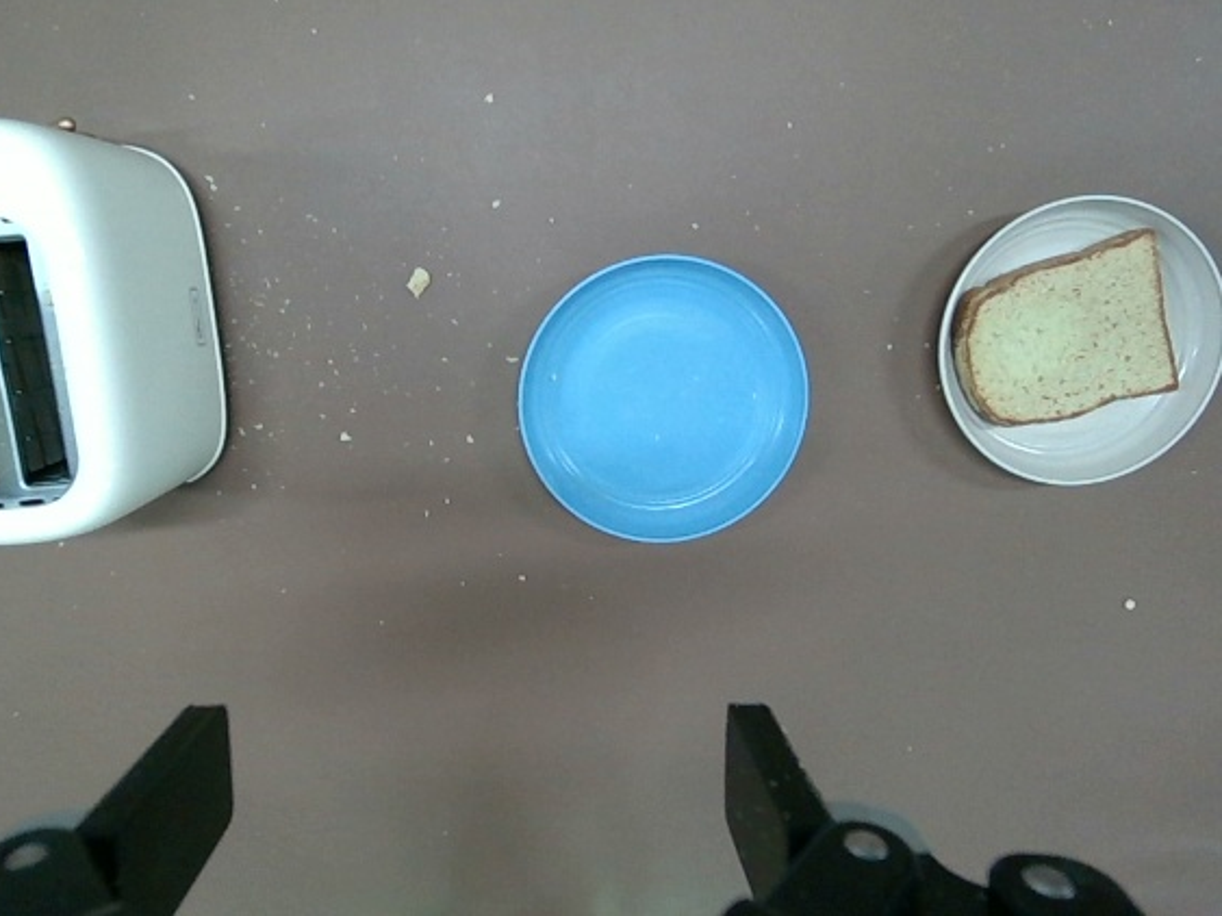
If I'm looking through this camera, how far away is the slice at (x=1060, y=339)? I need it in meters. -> around 0.571 metres
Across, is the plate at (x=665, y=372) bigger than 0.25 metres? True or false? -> false
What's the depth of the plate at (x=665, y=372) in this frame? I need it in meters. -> around 0.588 metres
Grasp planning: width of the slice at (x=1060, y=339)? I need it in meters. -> around 0.144 metres
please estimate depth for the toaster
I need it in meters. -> around 0.420 metres
